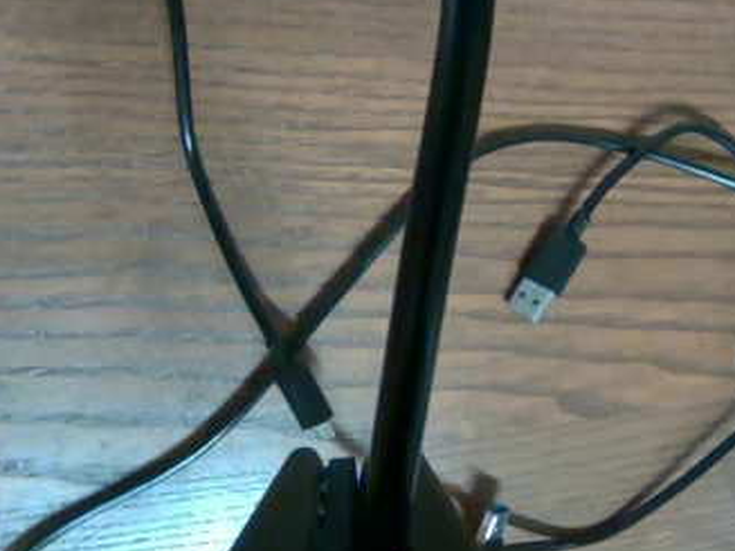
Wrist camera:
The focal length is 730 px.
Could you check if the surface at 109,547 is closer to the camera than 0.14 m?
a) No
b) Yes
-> a
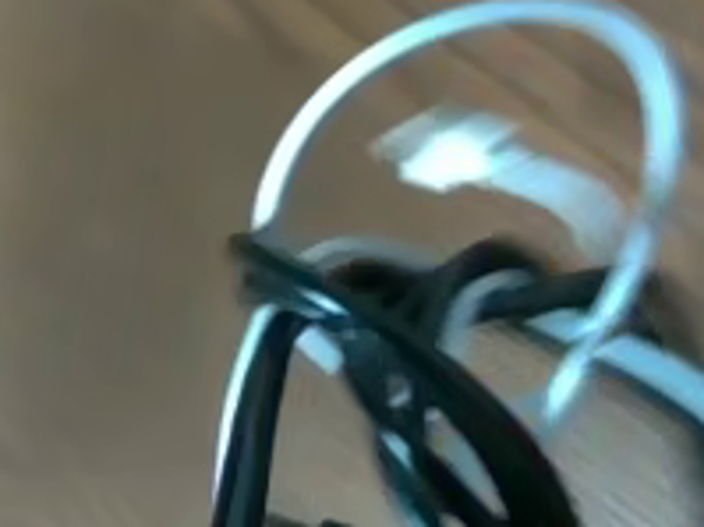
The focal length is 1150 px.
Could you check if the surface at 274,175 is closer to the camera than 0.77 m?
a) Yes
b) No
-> a
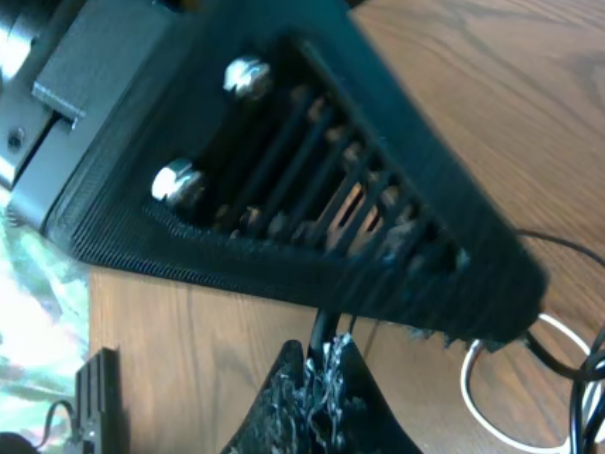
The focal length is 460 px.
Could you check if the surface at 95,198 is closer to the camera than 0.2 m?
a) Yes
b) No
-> a
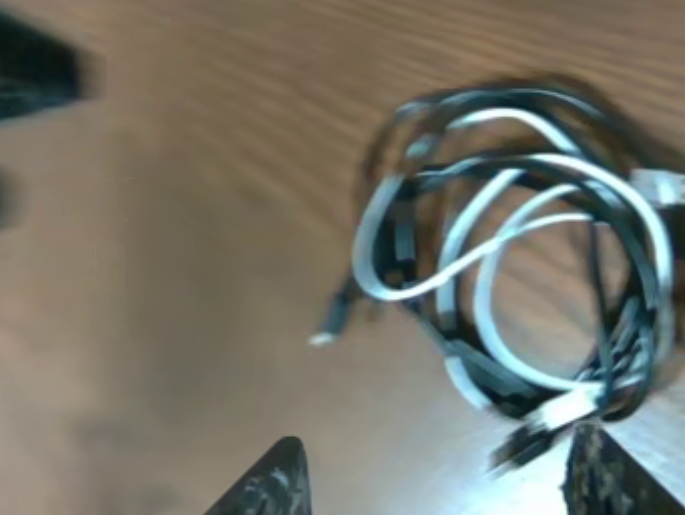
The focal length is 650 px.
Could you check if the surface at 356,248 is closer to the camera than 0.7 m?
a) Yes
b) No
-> a
